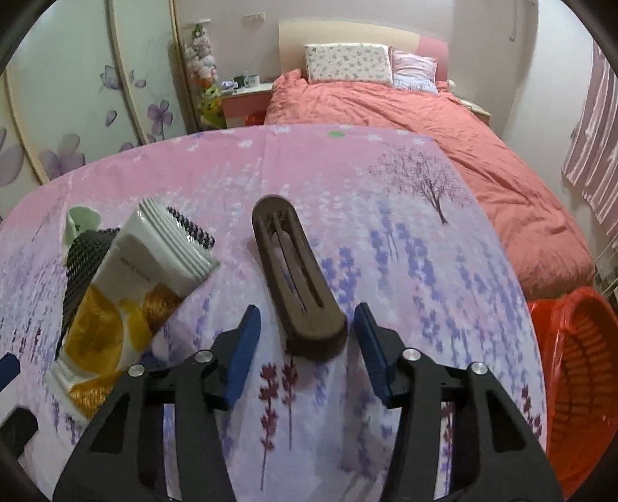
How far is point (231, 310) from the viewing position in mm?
131

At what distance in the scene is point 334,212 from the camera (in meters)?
0.181

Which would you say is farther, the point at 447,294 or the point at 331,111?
the point at 331,111

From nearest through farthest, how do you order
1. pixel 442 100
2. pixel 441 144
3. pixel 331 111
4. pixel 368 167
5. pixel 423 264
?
pixel 423 264 → pixel 368 167 → pixel 441 144 → pixel 331 111 → pixel 442 100

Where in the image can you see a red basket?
(579, 367)

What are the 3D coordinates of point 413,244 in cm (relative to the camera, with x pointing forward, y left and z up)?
(16.0, -7.5, 0.5)

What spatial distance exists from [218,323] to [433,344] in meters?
0.123

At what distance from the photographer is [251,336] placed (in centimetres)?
10.5

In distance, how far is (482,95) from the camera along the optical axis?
5.272 ft

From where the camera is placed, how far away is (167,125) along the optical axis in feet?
4.790

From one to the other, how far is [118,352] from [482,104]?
3.038 m

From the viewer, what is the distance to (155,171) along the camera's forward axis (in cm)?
24.2

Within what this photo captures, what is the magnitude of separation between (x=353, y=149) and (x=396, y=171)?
0.058 metres

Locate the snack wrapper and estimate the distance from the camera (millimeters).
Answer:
[128, 294], 82 millimeters

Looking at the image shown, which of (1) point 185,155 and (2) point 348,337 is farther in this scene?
(1) point 185,155

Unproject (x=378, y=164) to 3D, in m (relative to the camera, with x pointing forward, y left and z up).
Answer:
(0.227, -0.072, 0.090)

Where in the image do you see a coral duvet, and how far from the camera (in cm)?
(406, 112), 109.4 cm

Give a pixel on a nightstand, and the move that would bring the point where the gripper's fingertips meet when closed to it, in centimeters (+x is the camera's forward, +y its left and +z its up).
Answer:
[247, 97], offset (137.3, 46.6, 121.5)

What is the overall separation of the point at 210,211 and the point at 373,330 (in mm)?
157

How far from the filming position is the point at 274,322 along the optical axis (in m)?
0.127

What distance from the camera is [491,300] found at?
12.8 cm
